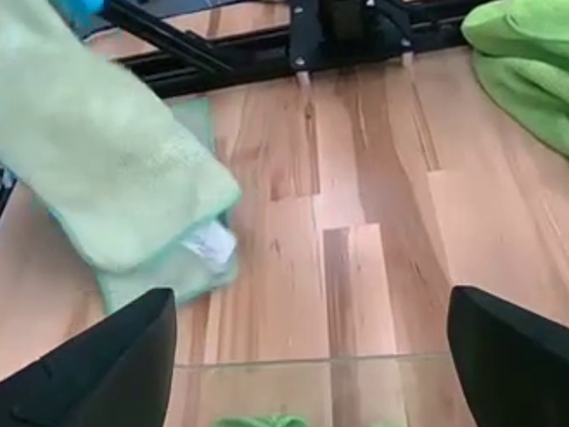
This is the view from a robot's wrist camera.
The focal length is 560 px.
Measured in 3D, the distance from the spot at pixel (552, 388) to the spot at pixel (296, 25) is 59cm.
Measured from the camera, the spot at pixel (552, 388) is 7cm away.
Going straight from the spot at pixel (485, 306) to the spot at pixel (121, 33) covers 73cm.
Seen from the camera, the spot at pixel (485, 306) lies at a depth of 9cm.
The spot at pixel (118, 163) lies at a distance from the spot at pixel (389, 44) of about 32cm.
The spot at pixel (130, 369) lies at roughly 8cm from the camera.
